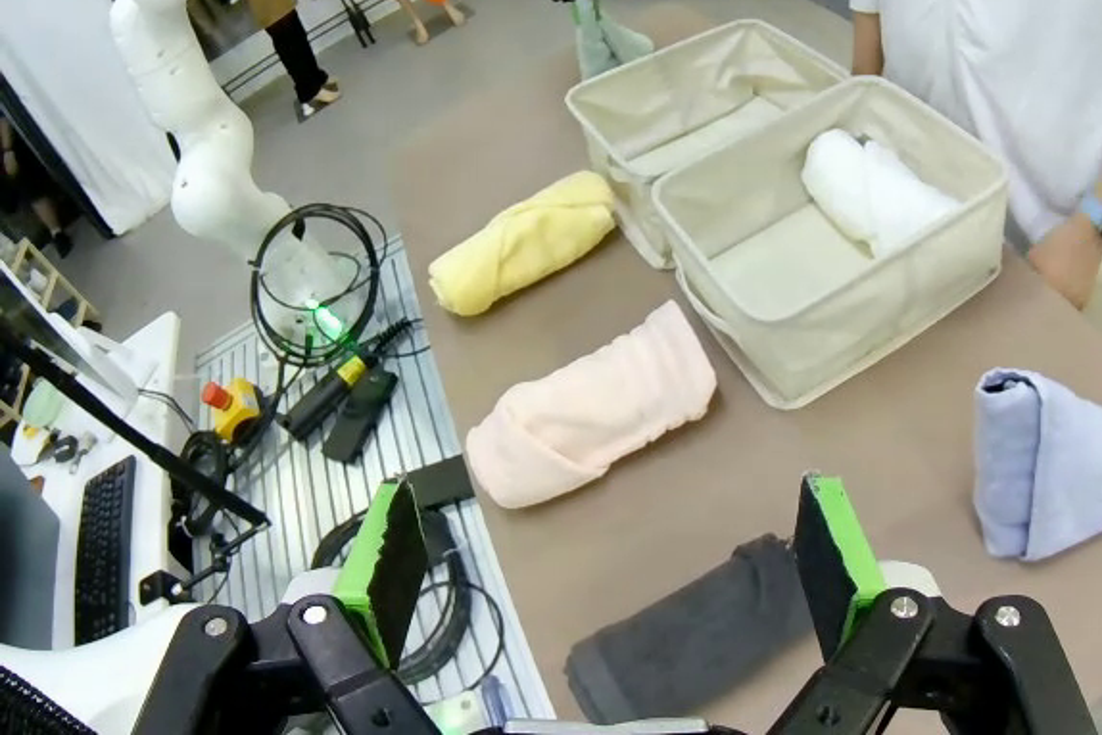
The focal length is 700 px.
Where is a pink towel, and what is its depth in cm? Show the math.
Location: (551, 436)
Edge pixels: (475, 476), (704, 351)
Size in pixels = √((704 - 475)² + (476 - 351)²) = 261 px
True size ≈ 23.5 cm
Distance from the camera = focal length · true size / size in pixels = 700 · 23.5 / 261 = 63.0 cm
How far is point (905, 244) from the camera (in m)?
0.524
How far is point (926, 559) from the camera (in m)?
0.491
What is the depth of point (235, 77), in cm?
372.1
